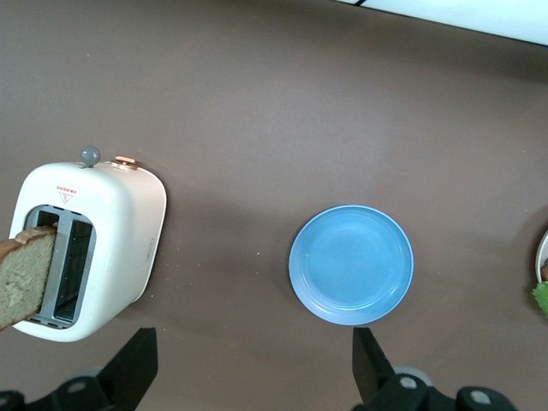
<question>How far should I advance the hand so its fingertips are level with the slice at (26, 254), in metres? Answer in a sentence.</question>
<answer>To be level with the slice at (26, 254), the gripper must still advance 0.200 metres.</answer>
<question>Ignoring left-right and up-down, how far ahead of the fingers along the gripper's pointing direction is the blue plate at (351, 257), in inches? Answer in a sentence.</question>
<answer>Projected onto the approach axis, the distance from the fingertips to the blue plate at (351, 257) comes to 15.1 inches.</answer>
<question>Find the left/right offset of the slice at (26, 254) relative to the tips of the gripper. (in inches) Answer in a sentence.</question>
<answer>Laterally, the slice at (26, 254) lies away from the gripper tips by 10.5 inches left.</answer>
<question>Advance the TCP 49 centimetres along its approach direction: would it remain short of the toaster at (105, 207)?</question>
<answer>Nope.</answer>
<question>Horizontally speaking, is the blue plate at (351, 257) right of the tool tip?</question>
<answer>Yep.</answer>
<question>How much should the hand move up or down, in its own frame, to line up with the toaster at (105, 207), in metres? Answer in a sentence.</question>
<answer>The TCP, moving up or down in the gripper's frame to center on the toaster at (105, 207), needs to go 0.044 metres up.</answer>
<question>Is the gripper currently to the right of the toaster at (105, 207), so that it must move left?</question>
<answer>Yep.</answer>
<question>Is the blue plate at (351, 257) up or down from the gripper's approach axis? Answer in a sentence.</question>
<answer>For pointing at the blue plate at (351, 257), the required vertical shift in the tool frame is down.</answer>
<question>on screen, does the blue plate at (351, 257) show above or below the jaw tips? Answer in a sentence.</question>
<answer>The blue plate at (351, 257) appears above the jaw tips in the photo.</answer>
